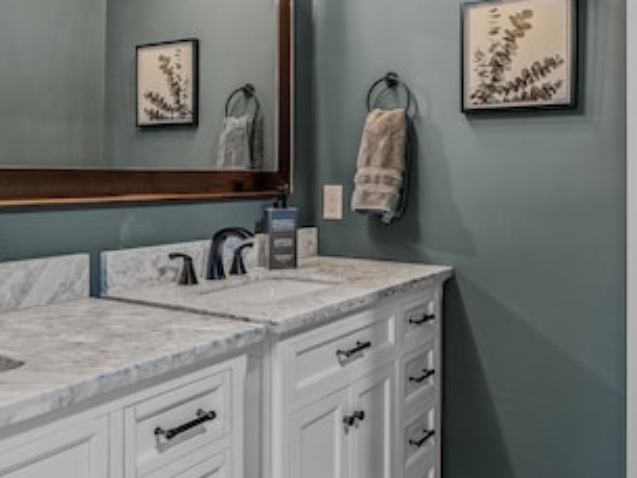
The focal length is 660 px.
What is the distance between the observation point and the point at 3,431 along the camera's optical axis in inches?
38.0

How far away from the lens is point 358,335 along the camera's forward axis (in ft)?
5.70

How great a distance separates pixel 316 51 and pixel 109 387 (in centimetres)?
171

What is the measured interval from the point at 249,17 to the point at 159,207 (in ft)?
2.42

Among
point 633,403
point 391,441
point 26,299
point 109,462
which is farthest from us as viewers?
point 391,441

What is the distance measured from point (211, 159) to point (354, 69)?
0.67 m

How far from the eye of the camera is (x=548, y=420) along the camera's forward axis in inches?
81.8

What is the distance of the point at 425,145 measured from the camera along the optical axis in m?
2.23

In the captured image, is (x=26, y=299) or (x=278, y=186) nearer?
(x=26, y=299)

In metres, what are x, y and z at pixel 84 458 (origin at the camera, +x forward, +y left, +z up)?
(1.08, 0.36, -0.34)

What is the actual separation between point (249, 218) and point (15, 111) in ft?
2.86

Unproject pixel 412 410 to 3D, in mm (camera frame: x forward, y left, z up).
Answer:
(2045, -292, -515)

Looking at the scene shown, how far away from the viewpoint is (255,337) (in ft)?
4.49

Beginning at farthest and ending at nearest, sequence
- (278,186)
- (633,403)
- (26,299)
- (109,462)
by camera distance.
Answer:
1. (278,186)
2. (26,299)
3. (109,462)
4. (633,403)

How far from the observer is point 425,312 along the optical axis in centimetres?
209

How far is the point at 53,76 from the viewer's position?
1.63 metres

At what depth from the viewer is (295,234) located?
219cm

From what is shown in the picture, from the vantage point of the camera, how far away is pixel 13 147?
1558mm

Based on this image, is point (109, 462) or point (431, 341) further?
point (431, 341)

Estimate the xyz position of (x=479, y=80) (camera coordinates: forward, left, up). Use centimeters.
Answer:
(208, -53, 52)

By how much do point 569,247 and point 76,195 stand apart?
4.68 feet

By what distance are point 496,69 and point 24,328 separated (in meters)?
1.53

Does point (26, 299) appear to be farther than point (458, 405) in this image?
No
